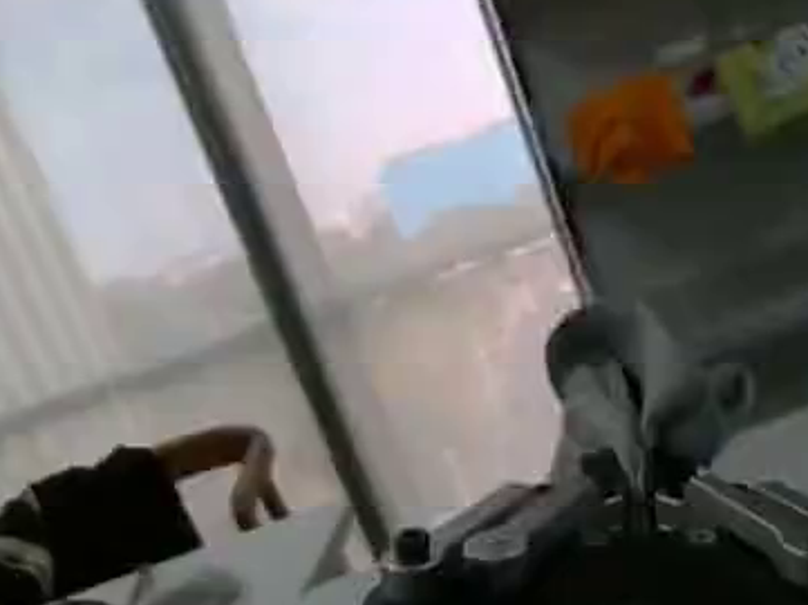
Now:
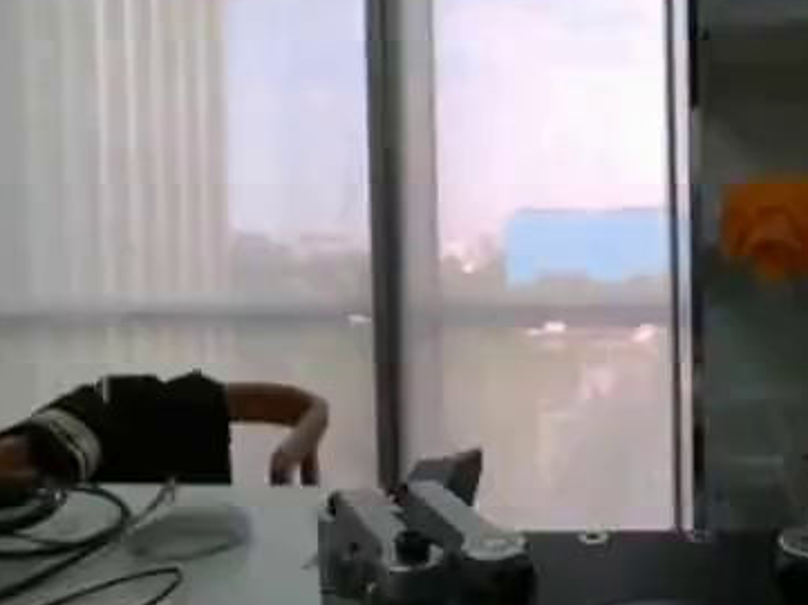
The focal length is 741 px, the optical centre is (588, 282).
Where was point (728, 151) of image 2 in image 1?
[558, 70]
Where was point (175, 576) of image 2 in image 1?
out of view
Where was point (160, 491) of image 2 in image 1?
[135, 580]
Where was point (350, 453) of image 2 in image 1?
[301, 460]
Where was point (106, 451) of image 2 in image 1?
[56, 557]
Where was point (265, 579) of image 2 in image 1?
out of view
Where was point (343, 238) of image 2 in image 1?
[213, 251]
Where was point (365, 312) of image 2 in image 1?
[263, 319]
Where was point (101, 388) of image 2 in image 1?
[28, 498]
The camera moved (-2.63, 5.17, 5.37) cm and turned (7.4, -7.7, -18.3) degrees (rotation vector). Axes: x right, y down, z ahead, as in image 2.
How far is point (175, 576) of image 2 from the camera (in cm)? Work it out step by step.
In image 1: out of view, so can't triangulate
Depth by eye: about 58.9 cm
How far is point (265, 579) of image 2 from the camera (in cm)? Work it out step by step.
In image 1: out of view, so can't triangulate
Depth by eye: about 59.2 cm
